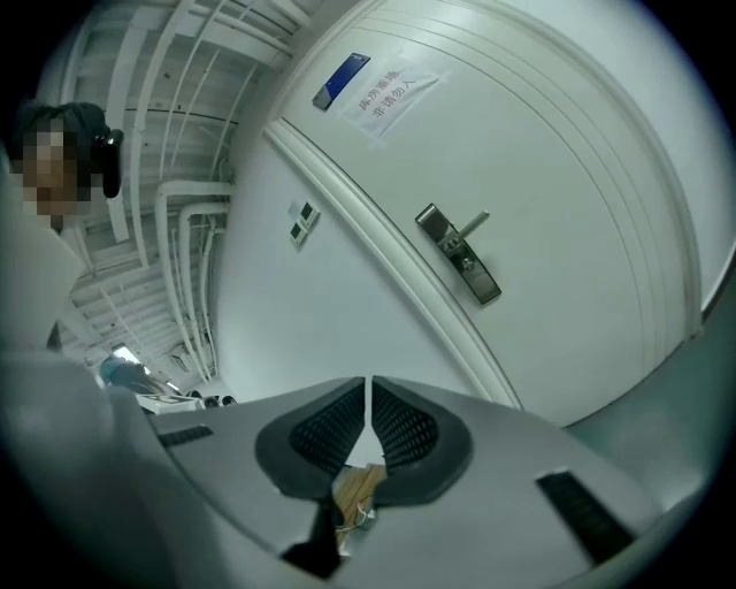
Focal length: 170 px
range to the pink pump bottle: pink pump bottle not visible
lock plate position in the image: [459, 255]
